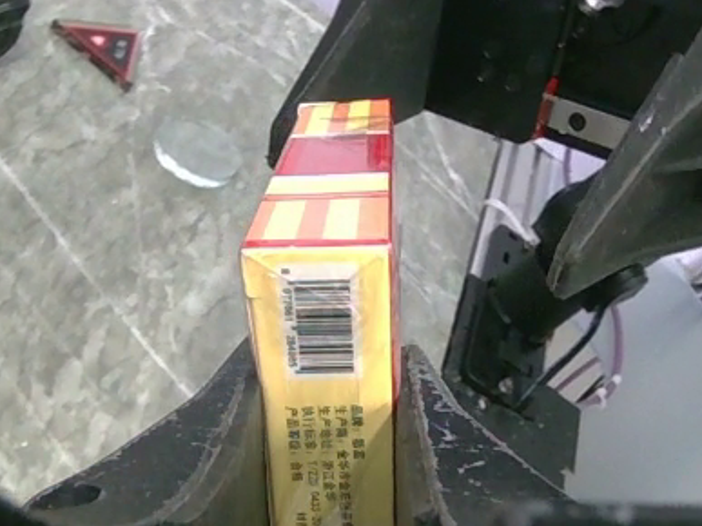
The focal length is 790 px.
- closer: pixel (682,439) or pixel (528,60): Pixel (528,60)
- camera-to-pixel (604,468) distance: 0.60 metres
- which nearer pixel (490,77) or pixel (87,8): Pixel (490,77)
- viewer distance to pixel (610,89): 0.24 metres
